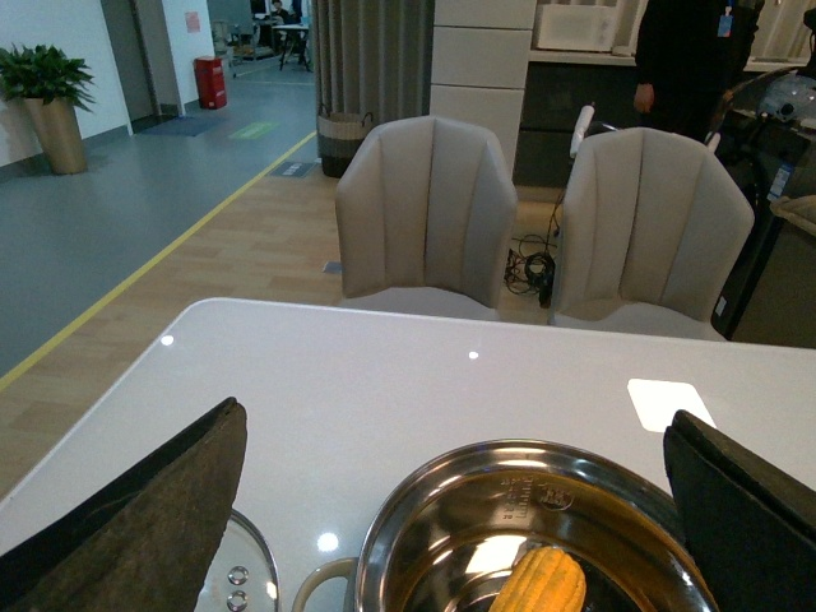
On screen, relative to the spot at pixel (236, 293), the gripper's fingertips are lower.
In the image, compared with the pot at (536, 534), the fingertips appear higher.
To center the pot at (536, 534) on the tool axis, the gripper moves 3.8in to the right and 11.4in down.
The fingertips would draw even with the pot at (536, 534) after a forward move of 7.4in.
